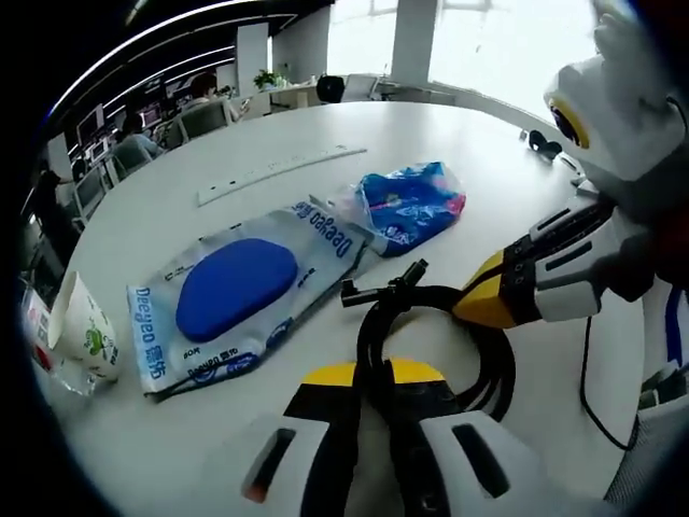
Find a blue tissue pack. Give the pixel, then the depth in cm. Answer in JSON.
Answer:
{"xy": [409, 205], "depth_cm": 22.0}

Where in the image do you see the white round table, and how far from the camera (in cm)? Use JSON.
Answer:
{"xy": [269, 129], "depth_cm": 49.2}

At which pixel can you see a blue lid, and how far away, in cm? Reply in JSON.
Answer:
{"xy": [237, 285], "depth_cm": 14.8}

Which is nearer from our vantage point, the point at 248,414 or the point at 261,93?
the point at 248,414

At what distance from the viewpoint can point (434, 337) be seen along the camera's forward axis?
0.478ft

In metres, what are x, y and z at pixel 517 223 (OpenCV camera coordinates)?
(0.198, -0.055, 0.248)

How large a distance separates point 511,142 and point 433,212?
2.412 ft

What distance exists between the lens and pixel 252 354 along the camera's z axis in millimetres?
123

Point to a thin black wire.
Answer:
(582, 390)

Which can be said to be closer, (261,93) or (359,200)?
(359,200)

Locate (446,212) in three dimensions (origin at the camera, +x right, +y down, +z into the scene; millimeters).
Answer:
(84, -55, 224)

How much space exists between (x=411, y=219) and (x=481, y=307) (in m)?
0.115

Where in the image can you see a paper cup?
(81, 329)

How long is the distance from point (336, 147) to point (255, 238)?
27.4 cm

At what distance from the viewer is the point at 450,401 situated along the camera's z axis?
2.64 inches

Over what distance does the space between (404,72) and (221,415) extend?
3.259 metres

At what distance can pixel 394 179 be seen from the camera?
218 millimetres

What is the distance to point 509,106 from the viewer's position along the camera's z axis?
1407 mm

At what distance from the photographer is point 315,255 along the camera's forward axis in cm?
17.8

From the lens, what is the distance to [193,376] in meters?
0.104

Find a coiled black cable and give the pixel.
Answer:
[431,312]

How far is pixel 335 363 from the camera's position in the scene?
0.131 metres

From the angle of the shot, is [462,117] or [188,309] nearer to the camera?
[188,309]
